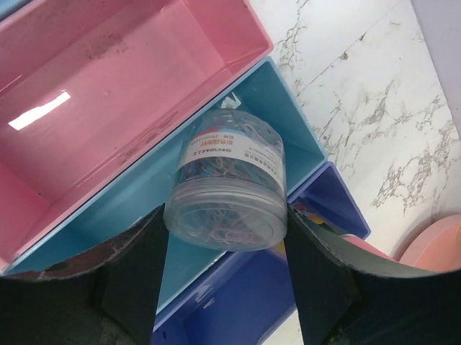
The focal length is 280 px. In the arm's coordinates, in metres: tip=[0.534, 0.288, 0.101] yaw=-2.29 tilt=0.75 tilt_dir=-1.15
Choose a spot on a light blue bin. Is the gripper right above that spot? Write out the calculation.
Light blue bin: pixel (260, 93)
Going straight down, the gripper lands at: (225, 212)
Gap right in the picture ~ 0.037 m
Gap up in the picture ~ 0.064 m
Picture right, in the arm's axes = (cos(yaw), sin(yaw)) = (cos(-2.29), sin(-2.29)) = (-0.659, -0.752)
Picture up, in the arm's axes = (-sin(yaw), cos(yaw)) = (0.752, -0.659)
Move = gap right * picture right + gap up * picture up = 0.037 * (-0.659, -0.752) + 0.064 * (0.752, -0.659) = (0.024, -0.070) m
New position = tip + move = (0.534, 0.288) + (0.024, -0.070) = (0.558, 0.218) m
Length of the move = sqrt(0.024**2 + (-0.070)**2) = 0.074 m
Lined up (within 0.02 m)? 0.074 >= 0.02, so no
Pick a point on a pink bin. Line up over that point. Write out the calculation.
Pink bin: pixel (103, 75)
Going straight down, the gripper lands at: (225, 212)
Gap right in the picture ~ -0.056 m
Gap up in the picture ~ 0.077 m
Picture right, in the arm's axes = (cos(yaw), sin(yaw)) = (cos(-2.29), sin(-2.29)) = (-0.659, -0.752)
Picture up, in the arm's axes = (-sin(yaw), cos(yaw)) = (0.752, -0.659)
Move = gap right * picture right + gap up * picture up = -0.056 * (-0.659, -0.752) + 0.077 * (0.752, -0.659) = (0.095, -0.009) m
New position = tip + move = (0.534, 0.288) + (0.095, -0.009) = (0.629, 0.279) m
Length of the move = sqrt(0.095**2 + (-0.009)**2) = 0.095 m
Lined up to begin with (within 0.02 m)? 0.095 >= 0.02, so no
